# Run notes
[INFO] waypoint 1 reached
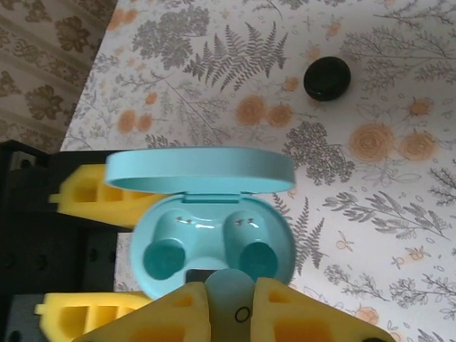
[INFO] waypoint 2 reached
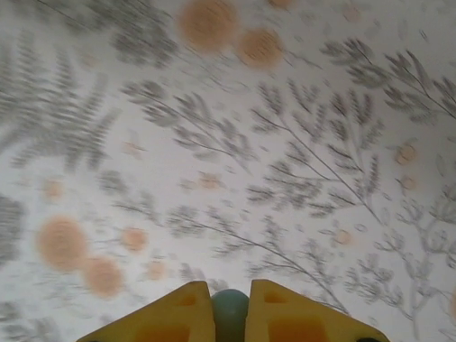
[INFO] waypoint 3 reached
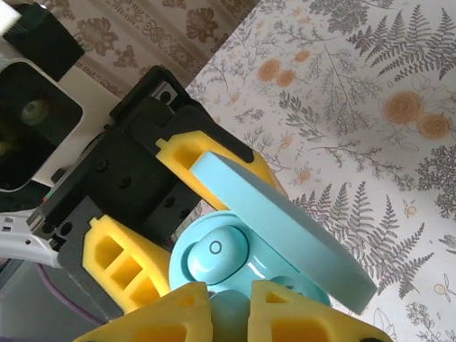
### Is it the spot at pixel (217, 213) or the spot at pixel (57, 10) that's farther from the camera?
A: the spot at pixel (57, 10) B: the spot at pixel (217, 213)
A

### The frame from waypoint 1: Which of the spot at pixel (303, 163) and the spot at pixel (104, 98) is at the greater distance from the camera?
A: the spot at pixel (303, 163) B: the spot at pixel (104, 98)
B

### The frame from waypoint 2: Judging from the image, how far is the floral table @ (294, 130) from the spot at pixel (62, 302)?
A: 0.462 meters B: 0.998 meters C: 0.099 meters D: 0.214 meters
D

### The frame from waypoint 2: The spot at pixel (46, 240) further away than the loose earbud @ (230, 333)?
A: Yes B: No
A

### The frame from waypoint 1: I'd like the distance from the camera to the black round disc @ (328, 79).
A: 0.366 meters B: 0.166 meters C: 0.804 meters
A

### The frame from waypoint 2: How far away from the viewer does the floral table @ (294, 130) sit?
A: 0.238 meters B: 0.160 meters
A

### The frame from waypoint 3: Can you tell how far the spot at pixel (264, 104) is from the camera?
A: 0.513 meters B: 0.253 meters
A

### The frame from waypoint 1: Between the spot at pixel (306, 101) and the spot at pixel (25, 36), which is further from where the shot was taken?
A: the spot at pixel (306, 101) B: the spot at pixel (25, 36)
B

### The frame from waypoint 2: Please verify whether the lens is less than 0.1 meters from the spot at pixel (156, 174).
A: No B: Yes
A

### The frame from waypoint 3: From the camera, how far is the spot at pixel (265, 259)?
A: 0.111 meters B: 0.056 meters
A

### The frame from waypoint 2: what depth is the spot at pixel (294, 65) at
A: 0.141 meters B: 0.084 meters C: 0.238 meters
C

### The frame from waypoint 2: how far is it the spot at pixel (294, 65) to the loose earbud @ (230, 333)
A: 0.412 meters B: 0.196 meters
B

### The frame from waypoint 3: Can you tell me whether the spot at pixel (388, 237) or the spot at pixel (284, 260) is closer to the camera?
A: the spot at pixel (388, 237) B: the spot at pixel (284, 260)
B

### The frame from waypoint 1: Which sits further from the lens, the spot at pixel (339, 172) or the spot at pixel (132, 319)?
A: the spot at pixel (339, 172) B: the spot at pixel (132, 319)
A

